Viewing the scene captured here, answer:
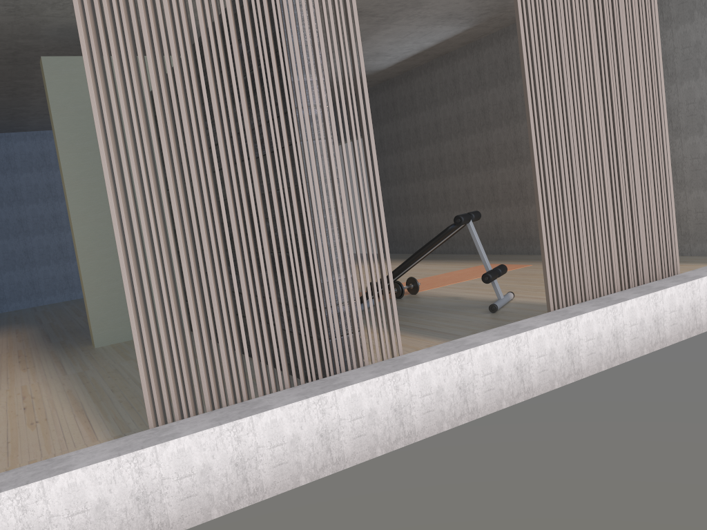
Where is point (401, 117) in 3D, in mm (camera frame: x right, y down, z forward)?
(742, -2281, 9474)

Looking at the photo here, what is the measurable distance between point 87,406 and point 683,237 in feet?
17.6

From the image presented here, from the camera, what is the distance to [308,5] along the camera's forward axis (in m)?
2.46

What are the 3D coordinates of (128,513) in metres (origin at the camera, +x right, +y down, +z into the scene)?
(-0.72, 0.79, 1.95)

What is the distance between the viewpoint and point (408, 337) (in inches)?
163

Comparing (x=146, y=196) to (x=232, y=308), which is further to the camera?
(x=232, y=308)

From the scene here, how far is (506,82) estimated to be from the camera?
24.5 feet

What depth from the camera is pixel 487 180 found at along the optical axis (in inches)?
317

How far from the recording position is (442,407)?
101 inches

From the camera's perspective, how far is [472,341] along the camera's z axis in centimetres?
275

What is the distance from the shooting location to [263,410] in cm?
218

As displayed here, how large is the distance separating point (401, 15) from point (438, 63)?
236 cm

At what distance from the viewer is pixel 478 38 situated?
770 cm

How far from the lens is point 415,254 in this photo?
483cm

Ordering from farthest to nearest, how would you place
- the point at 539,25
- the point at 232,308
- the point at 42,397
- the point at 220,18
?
the point at 42,397, the point at 220,18, the point at 539,25, the point at 232,308

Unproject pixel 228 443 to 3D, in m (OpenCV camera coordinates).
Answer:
(-0.43, 0.62, 2.11)

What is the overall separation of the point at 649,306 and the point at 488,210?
5012 millimetres

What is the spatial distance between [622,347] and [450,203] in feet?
19.1

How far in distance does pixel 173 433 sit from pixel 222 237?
73cm

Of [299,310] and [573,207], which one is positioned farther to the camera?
[573,207]

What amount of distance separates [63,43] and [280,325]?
462cm

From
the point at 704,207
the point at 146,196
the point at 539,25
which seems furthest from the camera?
the point at 704,207

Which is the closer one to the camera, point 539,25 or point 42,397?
point 539,25
